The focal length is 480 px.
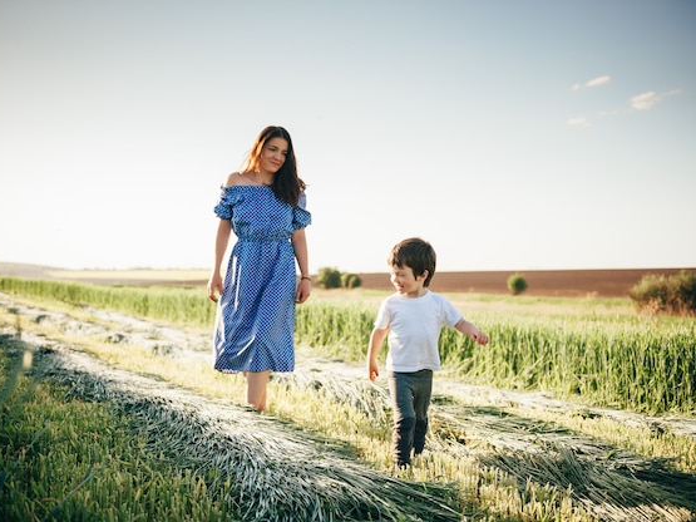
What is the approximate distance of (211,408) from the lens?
3066 millimetres

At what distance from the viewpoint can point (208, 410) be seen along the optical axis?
2981 mm

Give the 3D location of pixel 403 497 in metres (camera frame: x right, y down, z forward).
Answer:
(0.23, 1.00, 2.04)

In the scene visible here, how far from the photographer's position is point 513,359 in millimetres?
6384

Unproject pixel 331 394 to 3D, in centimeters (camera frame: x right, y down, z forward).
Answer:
(-15, 123, 445)

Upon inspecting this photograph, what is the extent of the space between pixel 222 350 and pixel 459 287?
44121 millimetres

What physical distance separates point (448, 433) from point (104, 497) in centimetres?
228

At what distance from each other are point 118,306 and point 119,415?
2217 cm

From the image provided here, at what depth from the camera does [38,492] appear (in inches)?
75.5

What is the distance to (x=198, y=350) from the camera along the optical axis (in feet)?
28.5

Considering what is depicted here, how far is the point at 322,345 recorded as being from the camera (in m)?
9.71

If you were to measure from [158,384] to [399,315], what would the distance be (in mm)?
2308

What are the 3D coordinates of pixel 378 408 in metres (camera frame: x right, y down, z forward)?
(0.24, 1.17, 3.85)

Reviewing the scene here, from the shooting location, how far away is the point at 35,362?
4.97 meters

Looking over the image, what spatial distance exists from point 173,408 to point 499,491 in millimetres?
1983

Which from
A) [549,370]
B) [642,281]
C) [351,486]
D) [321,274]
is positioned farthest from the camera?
[321,274]

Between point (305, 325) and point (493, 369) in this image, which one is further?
point (305, 325)

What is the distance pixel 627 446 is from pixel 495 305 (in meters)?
23.1

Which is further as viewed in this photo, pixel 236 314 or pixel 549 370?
pixel 549 370

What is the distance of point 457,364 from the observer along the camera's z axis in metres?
6.90

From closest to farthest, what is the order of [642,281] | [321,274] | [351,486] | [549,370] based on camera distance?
[351,486]
[549,370]
[642,281]
[321,274]

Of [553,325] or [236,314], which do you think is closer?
[236,314]

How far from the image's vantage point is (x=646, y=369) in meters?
5.20
